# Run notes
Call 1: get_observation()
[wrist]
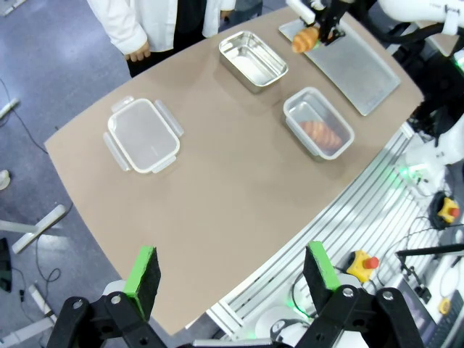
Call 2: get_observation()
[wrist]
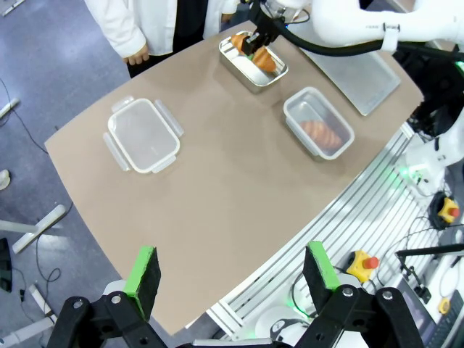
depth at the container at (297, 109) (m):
0.702
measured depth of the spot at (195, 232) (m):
0.591
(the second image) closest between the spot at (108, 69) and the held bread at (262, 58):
held bread at (262, 58)
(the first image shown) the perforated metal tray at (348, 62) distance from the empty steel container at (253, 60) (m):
0.351
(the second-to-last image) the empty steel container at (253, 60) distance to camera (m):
0.729
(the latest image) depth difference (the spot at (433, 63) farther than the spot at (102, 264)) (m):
0.245
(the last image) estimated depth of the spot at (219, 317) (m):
0.675
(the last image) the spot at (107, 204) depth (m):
0.576
